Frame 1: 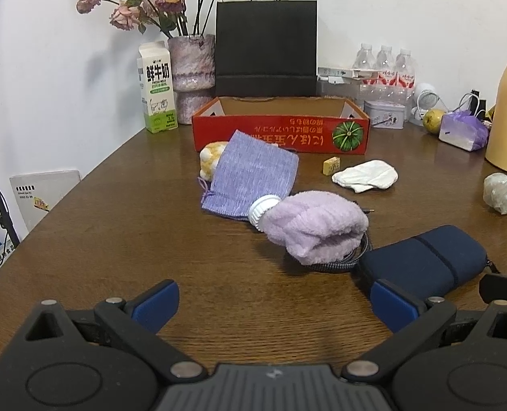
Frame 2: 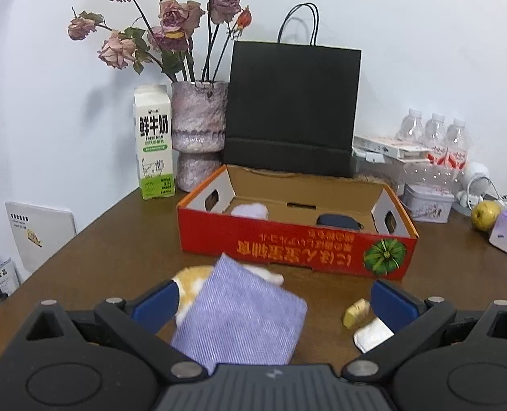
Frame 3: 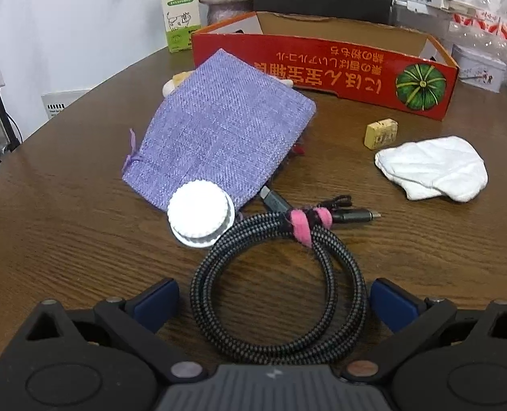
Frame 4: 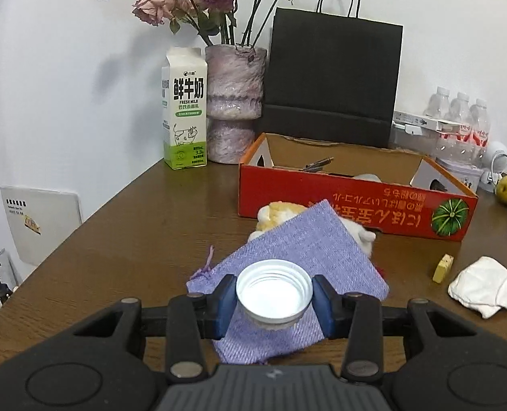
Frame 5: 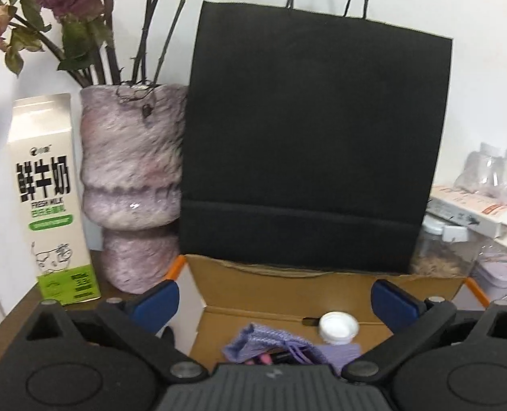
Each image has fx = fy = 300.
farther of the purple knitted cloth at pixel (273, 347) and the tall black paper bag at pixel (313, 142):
tall black paper bag
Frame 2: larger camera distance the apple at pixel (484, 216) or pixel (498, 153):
pixel (498, 153)
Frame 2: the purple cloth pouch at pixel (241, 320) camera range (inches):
9.4
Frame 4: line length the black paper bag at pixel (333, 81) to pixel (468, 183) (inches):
14.6
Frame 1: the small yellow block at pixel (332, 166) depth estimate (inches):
17.5
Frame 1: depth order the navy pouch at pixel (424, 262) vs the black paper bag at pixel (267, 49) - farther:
black paper bag
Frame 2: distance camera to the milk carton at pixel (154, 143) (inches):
22.5
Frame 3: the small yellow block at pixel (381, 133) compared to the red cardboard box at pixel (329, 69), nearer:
small yellow block
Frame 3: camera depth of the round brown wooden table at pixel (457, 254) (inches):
6.4
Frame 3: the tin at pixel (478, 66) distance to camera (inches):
15.2
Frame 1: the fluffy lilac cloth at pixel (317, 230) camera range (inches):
8.9
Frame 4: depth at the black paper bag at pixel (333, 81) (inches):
20.5
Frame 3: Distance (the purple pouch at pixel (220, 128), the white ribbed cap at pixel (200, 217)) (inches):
2.6
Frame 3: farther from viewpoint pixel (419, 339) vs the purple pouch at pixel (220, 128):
purple pouch at pixel (220, 128)
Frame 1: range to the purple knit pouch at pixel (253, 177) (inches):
14.4
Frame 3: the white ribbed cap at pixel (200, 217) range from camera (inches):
6.7
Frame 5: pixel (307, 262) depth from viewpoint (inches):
12.0
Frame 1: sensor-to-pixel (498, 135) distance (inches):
18.6
